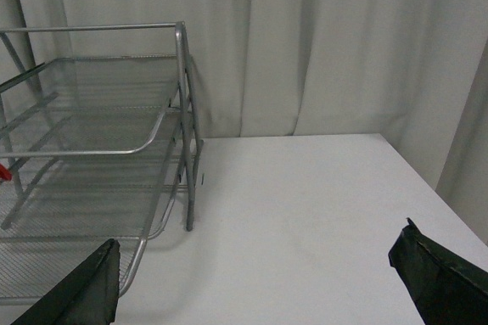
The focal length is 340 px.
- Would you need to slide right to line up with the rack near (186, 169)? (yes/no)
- no
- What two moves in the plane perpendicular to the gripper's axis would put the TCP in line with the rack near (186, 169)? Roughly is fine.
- left by 57 millimeters / down by 200 millimeters
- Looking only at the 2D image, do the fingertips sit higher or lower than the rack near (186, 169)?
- lower
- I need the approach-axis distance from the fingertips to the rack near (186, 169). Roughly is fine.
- roughly 376 millimeters
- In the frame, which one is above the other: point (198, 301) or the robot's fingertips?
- the robot's fingertips
